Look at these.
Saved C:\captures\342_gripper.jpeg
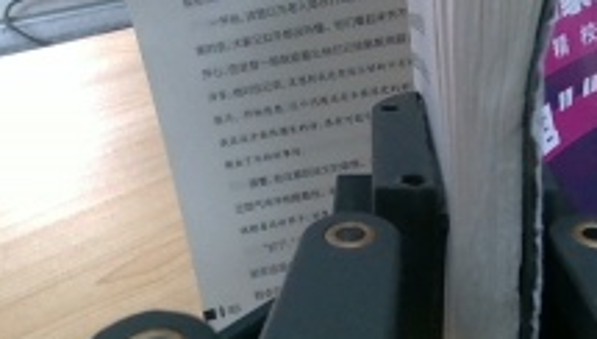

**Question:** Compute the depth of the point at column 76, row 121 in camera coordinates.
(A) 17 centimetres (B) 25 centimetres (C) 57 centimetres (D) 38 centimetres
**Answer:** (D)

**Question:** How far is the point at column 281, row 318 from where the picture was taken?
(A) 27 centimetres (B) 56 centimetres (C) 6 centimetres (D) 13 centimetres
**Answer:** (C)

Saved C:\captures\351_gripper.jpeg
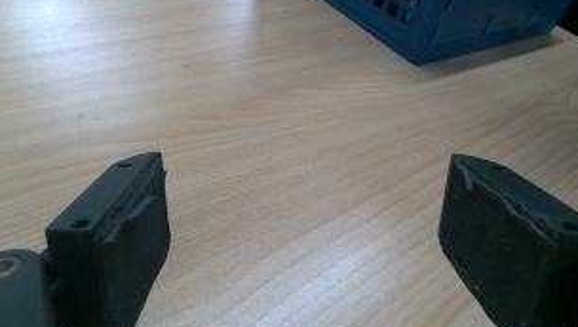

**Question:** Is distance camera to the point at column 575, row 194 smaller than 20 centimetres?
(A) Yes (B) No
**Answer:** (B)

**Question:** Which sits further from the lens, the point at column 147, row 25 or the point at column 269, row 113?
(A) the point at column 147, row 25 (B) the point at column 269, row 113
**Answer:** (A)

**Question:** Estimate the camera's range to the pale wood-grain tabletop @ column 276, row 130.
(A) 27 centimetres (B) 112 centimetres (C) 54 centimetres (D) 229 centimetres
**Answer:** (A)

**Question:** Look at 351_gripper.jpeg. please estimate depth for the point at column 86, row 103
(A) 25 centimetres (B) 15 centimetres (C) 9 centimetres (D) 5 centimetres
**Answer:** (A)

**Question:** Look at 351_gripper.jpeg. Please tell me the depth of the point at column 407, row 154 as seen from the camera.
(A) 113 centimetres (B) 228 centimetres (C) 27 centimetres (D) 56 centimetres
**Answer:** (C)

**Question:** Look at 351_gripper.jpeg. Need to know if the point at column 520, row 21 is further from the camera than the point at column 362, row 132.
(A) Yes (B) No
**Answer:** (A)

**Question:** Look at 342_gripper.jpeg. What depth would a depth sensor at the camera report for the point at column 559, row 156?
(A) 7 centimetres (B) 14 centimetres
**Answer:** (B)

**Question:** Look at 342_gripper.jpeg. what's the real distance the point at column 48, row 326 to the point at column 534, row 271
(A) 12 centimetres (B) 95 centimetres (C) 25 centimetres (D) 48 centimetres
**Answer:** (C)

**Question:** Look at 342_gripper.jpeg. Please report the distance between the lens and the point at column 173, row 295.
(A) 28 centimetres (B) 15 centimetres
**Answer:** (A)

